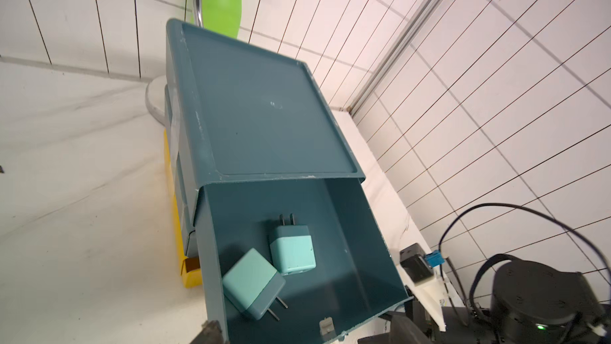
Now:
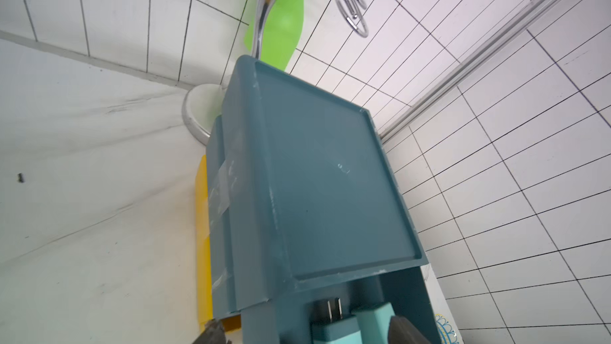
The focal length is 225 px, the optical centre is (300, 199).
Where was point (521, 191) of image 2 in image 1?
[480, 128]
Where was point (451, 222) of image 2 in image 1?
[425, 174]
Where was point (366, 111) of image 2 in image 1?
[303, 64]
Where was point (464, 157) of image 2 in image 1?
[426, 110]
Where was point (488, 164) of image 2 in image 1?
[448, 111]
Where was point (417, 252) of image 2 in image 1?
[354, 168]
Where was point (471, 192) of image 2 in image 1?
[437, 141]
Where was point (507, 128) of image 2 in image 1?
[459, 73]
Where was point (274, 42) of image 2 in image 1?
[215, 19]
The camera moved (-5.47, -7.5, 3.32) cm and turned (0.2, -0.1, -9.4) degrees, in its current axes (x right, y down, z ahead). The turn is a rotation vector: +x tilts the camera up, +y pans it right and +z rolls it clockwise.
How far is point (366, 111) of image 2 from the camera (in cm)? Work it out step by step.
In image 1: (303, 64)
Lens distortion: small, but non-square pixels can throw off triangulation
Estimated depth ≈ 30.1 cm
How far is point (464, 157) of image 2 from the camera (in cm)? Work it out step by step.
In image 1: (426, 110)
Lens distortion: small
Corrected for the turn = (426, 110) rotated by (-0.2, 0.1, 9.4) degrees = (439, 133)
Disparity in x = 439 − 464 = -25 px
Pixels from centre = 439 − 300 = 139 px
Depth = (focal length × move right − pixels from centre × move ahead) ÷ disparity = (225 × (-5.47) − 139 × 3.32) ÷ (-25) = (-1230.75 − 461.48) ÷ (-25) = -1692.23 ÷ (-25) = 67.7 cm
